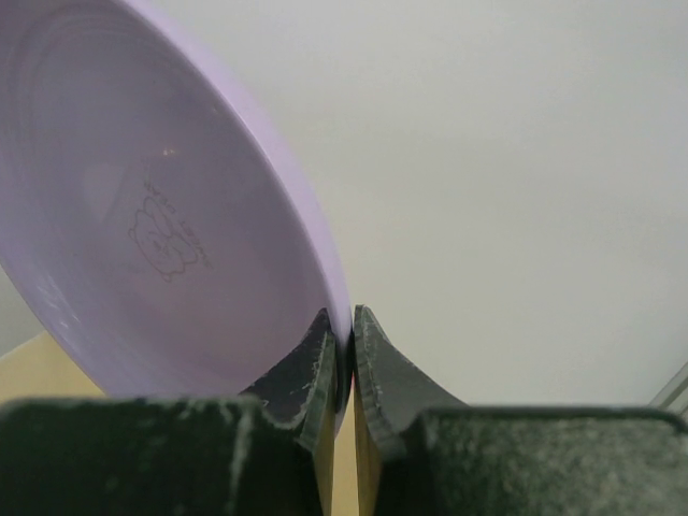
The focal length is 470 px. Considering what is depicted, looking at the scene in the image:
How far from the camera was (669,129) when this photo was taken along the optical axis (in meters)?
0.431

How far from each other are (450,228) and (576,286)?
0.172 meters

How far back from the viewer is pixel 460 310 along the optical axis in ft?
1.705

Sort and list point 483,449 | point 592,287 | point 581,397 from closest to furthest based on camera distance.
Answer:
point 483,449 → point 592,287 → point 581,397

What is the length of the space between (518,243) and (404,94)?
19.9 centimetres

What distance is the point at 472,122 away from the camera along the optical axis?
41.7 centimetres

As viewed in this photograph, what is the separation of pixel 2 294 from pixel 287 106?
0.315 meters

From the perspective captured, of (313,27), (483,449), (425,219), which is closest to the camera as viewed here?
(483,449)

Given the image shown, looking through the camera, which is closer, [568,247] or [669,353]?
[568,247]

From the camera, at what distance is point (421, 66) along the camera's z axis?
391mm

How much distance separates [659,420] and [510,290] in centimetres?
50.7

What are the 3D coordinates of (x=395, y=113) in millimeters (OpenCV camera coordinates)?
(45, -127, 410)

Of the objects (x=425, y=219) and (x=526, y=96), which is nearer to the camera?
(x=526, y=96)

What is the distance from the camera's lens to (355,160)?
428 millimetres

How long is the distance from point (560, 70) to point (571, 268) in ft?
0.701

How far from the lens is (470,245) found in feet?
1.575

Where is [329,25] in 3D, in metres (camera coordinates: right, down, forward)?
(-0.011, -0.185, 0.370)

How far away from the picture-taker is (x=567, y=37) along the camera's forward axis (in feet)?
1.240

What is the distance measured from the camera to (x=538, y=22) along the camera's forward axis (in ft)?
1.211

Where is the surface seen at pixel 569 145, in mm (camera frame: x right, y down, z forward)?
(211, -105, 431)

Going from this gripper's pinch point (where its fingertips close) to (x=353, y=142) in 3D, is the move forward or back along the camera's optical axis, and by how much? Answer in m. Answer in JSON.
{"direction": "forward", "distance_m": 0.270}

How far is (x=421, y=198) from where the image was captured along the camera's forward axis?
1.481 ft

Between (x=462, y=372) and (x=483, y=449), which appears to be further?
(x=462, y=372)

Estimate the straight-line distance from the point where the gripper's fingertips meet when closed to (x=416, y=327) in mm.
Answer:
387

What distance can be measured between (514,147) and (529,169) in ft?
0.093

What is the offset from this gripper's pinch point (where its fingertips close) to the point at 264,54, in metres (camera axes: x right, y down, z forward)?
(-0.064, -0.184, 0.227)

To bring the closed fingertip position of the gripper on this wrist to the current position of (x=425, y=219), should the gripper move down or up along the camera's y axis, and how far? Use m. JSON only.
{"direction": "up", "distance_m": 0.057}
